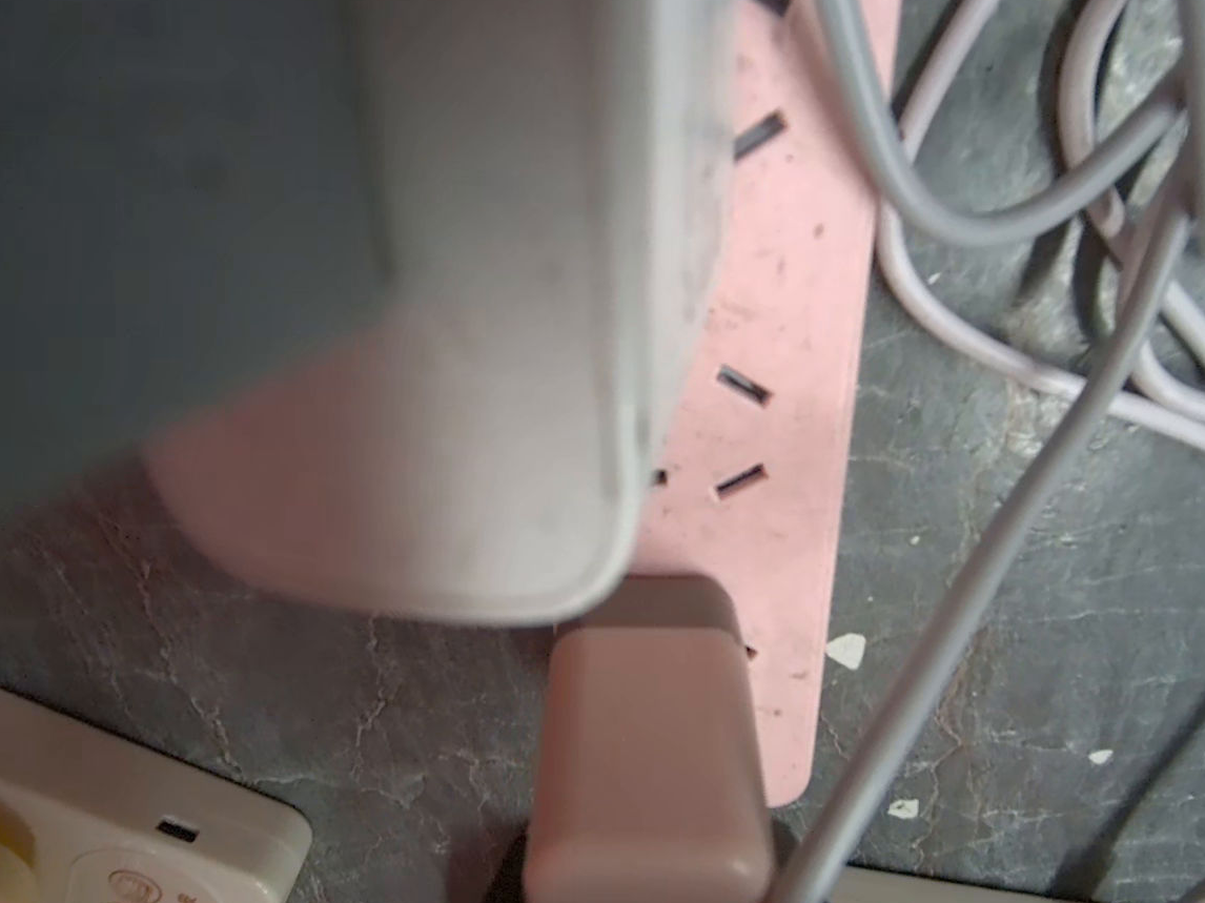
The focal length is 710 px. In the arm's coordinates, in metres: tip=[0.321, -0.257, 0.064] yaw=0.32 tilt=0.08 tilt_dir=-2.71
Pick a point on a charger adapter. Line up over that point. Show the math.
Charger adapter: at (642, 741)
Spot straight below the gripper: (647, 860)
Gap right in the image ≈ 0.000 m
Gap up in the image ≈ 0.024 m
Image right, in the arm's axes = (cos(yaw), sin(yaw)) = (cos(0.32), sin(0.32)) = (0.949, 0.315)
Image up, in the arm's axes = (-sin(yaw), cos(yaw)) = (-0.315, 0.949)
Move = gap right · image right + gap up · image up = 0.000 · (0.949, 0.315) + 0.024 · (-0.315, 0.949) = (-0.008, 0.023) m
Target = tip + move = (0.321, -0.257) + (-0.008, 0.023) = (0.313, -0.234) m
Distance to move = √((-0.008)² + 0.023²) = 0.024 m
Lined up before the move (within 0.02 m)? 0.024 ≥ 0.02, so no
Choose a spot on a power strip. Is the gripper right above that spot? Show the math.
Power strip: at (780, 381)
Spot straight below the gripper: (647, 860)
Gap right in the image ≈ 0.016 m
Gap up in the image ≈ 0.054 m
Image right, in the arm's axes = (cos(yaw), sin(yaw)) = (cos(0.32), sin(0.32)) = (0.949, 0.315)
Image up, in the arm's axes = (-sin(yaw), cos(yaw)) = (-0.315, 0.949)
Move = gap right · image right + gap up · image up = 0.016 · (0.949, 0.315) + 0.054 · (-0.315, 0.949) = (-0.002, 0.056) m
Target = tip + move = (0.321, -0.257) + (-0.002, 0.056) = (0.319, -0.201) m
Distance to move = √((-0.002)² + 0.056²) = 0.056 m
Lined up (within 0.02 m)? 0.056 ≥ 0.02, so no
